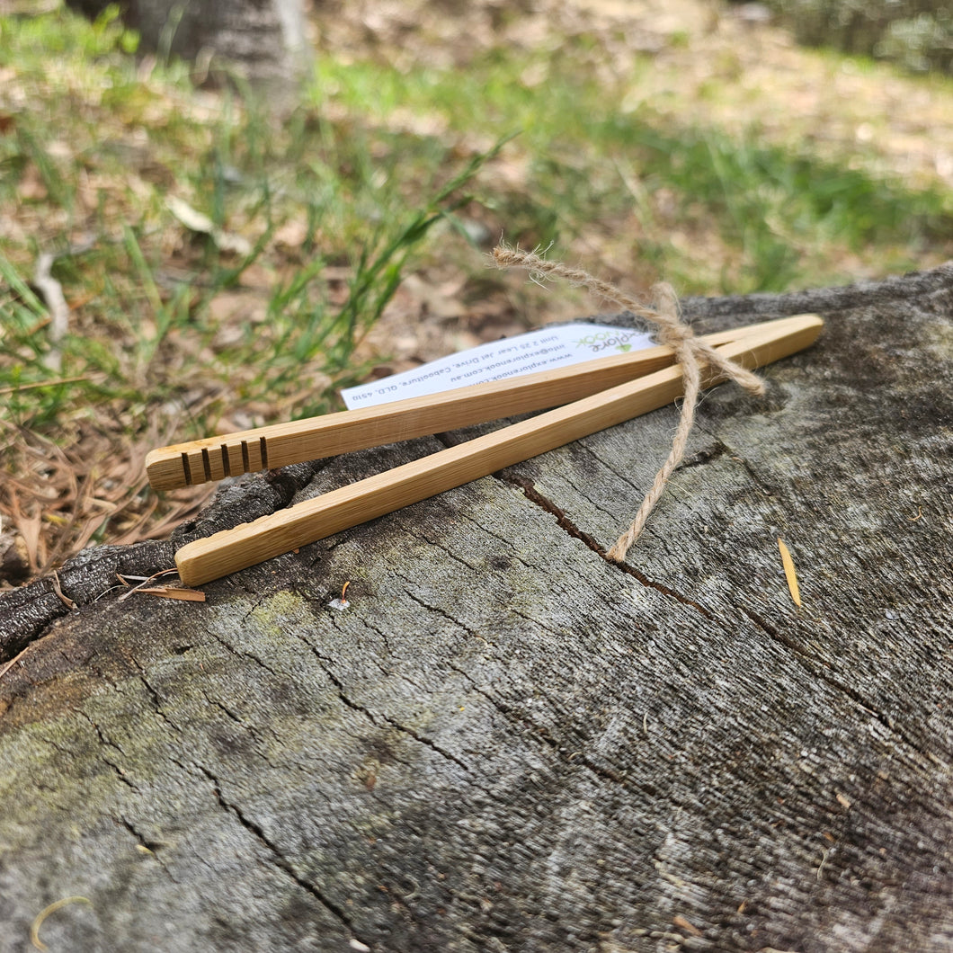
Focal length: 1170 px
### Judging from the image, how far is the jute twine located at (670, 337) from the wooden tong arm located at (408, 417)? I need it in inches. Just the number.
2.9

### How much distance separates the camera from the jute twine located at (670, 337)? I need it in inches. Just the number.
11.9

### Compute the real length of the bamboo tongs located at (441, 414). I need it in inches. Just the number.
6.3

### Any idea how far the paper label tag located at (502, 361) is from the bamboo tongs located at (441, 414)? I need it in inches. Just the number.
1.2

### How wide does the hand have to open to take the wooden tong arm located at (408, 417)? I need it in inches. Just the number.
0.3

